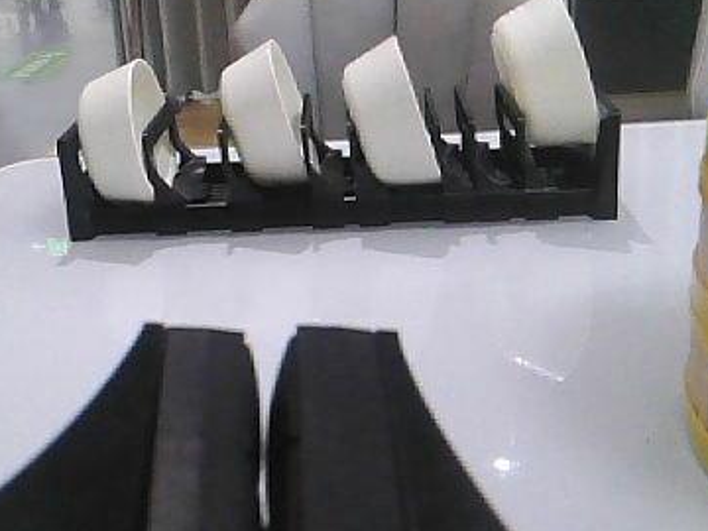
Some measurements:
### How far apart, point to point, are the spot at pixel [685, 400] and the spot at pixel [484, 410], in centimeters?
9.1

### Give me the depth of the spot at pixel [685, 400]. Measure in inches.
18.7

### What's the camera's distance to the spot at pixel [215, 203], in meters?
0.707

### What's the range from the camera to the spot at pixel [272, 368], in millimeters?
530

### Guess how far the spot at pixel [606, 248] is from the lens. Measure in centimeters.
66.0

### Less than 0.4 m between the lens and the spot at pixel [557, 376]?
No

